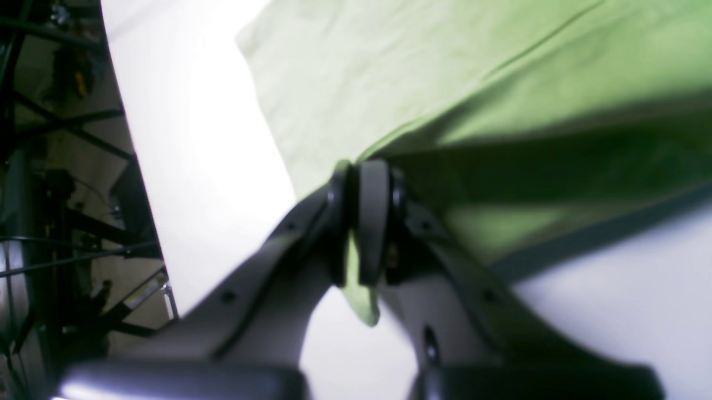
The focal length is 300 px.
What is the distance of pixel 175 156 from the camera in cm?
35.1

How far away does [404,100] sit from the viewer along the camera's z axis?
0.622 ft

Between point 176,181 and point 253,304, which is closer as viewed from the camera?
point 253,304

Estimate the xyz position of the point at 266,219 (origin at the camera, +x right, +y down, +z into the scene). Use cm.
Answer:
(-8.3, 1.4, 26.1)

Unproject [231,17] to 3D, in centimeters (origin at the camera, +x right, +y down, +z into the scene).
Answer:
(-12.8, -18.2, 29.3)

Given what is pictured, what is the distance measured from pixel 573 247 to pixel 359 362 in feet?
0.49

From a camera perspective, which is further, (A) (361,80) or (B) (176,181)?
(B) (176,181)

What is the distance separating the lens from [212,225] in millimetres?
307

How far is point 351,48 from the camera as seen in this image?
0.21 metres

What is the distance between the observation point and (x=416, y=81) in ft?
0.61

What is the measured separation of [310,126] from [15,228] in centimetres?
51.3

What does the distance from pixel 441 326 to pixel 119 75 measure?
0.59 metres

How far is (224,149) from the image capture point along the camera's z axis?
29.7cm

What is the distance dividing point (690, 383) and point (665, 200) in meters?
0.07

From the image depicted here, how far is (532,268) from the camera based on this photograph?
0.15m

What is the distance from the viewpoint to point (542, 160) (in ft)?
0.44

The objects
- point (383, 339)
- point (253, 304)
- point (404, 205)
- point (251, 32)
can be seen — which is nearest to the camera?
point (253, 304)

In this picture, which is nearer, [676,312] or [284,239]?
[284,239]

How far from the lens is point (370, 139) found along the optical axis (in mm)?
204

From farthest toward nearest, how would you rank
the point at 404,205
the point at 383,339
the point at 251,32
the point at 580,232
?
the point at 251,32 > the point at 383,339 > the point at 580,232 > the point at 404,205

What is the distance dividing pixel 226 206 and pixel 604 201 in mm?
288

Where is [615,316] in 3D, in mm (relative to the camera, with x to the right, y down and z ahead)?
(113, 51, 133)

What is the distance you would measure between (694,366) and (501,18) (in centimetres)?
17.9
